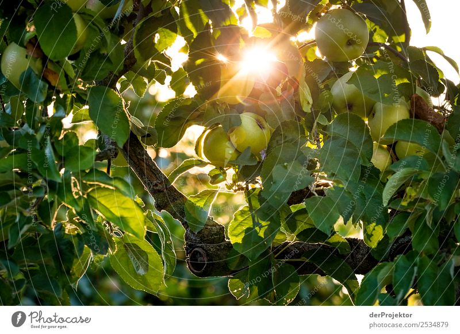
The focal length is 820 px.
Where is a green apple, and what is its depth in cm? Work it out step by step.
Pixel: (341, 35)
Endpoints: (317, 23), (365, 47)
Size in pixels = √((365 − 317)² + (47 − 23)²) = 54 px
True size ≈ 6.9 cm
Distance from the camera = focal length × true size ÷ size in pixels = 820 × 6.9 ÷ 54 = 104.8 cm
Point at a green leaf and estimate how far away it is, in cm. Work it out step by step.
Pixel: (164, 241)
Endpoints: (155, 212), (173, 272)
Size in pixels = √((173 − 155)² + (272 − 212)²) = 63 px
True size ≈ 8.6 cm
Distance from the camera = focal length × true size ÷ size in pixels = 820 × 8.6 ÷ 63 = 111.9 cm
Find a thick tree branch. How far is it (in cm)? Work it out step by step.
Pixel: (213, 232)
Endpoints: (98, 83), (367, 271)
Size in pixels = √((367 − 98)² + (271 − 83)²) = 328 px
True size ≈ 46.9 cm
Distance from the camera = focal length × true size ÷ size in pixels = 820 × 46.9 ÷ 328 = 117.2 cm
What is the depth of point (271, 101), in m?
1.04
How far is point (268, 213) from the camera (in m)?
1.03
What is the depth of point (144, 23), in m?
1.01
